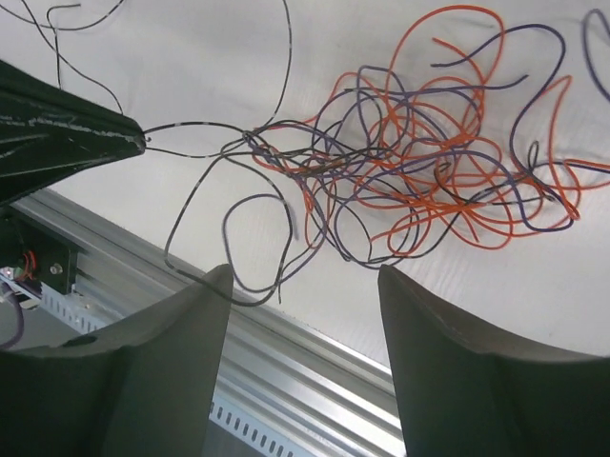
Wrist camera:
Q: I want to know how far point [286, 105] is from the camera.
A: 0.298 m.
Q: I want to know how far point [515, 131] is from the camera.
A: 0.246 m.
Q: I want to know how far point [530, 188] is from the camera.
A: 0.249 m.
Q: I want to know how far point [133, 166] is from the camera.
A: 0.369 m.
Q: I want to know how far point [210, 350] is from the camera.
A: 0.117 m.
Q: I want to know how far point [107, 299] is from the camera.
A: 0.426 m.
